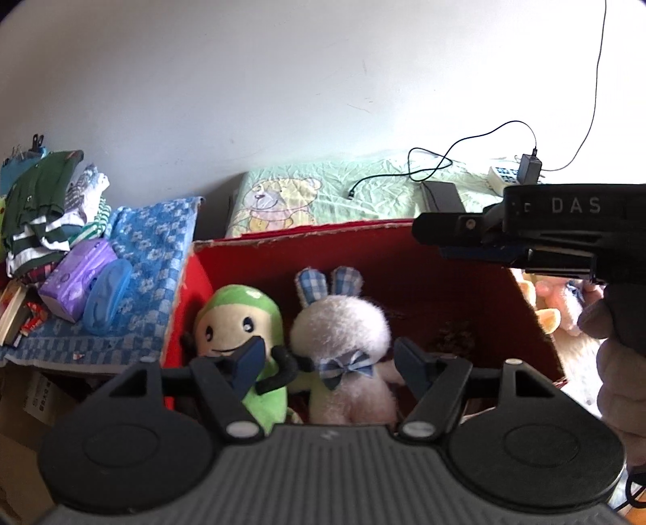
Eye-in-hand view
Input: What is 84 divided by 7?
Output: 12
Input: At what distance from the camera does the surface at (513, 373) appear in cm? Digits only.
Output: 7.8
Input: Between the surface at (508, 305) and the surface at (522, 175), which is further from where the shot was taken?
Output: surface at (522, 175)
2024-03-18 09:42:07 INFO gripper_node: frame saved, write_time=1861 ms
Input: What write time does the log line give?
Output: 1861 ms
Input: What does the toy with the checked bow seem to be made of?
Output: It seems to be made of soft, fluffy plush fabric.
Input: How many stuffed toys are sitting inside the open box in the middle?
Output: Two toys.
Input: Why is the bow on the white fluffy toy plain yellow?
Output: The bow isn't plain yellow; it has a blue and white checked pattern.
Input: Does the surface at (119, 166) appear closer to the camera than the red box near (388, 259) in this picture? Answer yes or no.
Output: no
